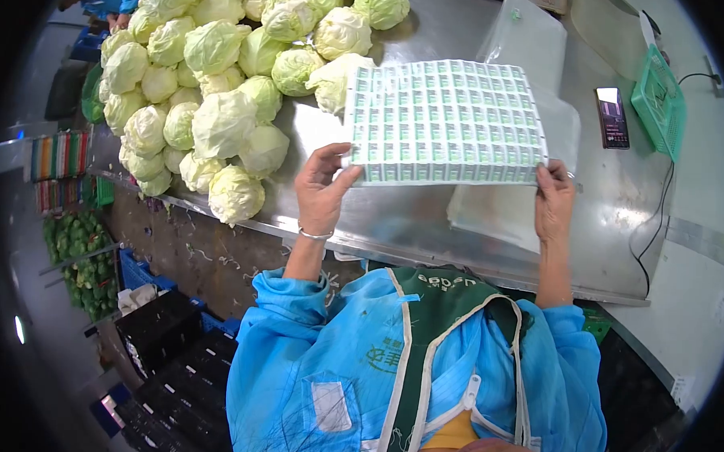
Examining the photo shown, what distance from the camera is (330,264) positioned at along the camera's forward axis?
1446 mm

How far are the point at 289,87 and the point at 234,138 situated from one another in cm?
15.3

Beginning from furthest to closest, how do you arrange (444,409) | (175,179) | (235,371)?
(175,179)
(235,371)
(444,409)

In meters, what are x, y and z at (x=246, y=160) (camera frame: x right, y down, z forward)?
(-0.238, -0.134, 0.460)

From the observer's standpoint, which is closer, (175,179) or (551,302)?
(551,302)

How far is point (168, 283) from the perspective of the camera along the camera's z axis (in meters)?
1.589

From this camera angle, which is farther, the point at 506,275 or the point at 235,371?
the point at 506,275

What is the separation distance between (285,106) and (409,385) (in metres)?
0.577

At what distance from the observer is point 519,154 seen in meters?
0.267

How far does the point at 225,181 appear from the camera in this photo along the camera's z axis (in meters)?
0.465

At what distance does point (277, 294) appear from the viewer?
308mm

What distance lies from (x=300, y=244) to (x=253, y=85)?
0.363 m

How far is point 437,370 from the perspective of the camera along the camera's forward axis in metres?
0.193

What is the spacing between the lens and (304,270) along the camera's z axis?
33.6cm

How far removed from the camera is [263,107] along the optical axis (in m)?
0.439

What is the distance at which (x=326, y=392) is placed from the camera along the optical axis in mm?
161

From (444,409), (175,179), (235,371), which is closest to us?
(444,409)

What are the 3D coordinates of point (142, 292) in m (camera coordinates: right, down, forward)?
(-1.756, 0.538, 1.334)

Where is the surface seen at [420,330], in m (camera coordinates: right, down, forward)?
(0.060, 0.110, 0.239)

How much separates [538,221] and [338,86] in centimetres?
39.0

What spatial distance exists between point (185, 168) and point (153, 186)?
22.0 cm

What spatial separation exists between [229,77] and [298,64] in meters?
0.181

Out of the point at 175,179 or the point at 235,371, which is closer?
the point at 235,371
